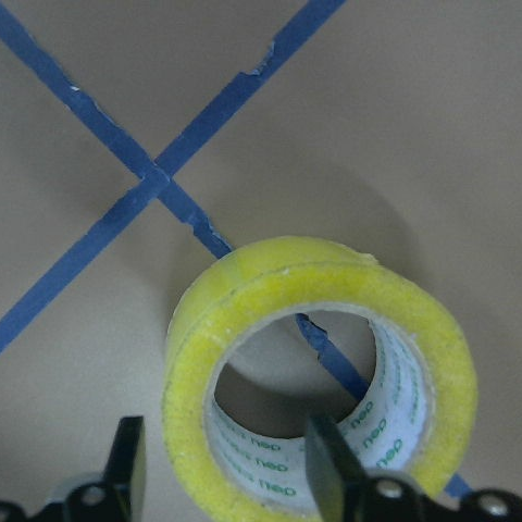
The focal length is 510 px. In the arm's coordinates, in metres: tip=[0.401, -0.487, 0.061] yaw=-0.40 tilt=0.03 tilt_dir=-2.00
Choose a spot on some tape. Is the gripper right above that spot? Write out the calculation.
Tape: at (410, 424)
Going straight down, the gripper lands at: (220, 413)
Error right in the picture: about 0.073 m
Error up in the picture: about -0.010 m
Picture right, in the arm's axes = (cos(yaw), sin(yaw)) = (cos(-0.40), sin(-0.40)) = (0.921, -0.389)
Picture up, in the arm's axes = (-sin(yaw), cos(yaw)) = (0.389, 0.921)
Move = error right * picture right + error up * picture up = 0.073 * (0.921, -0.389) + (-0.010) * (0.389, 0.921) = (0.063, -0.038) m
Goal = tip + move = (0.401, -0.487) + (0.063, -0.038) = (0.464, -0.525) m
Length of the move = sqrt(0.063^2 + (-0.038)^2) = 0.074 m
Lined up (within 0.02 m)? 0.074 >= 0.02, so no
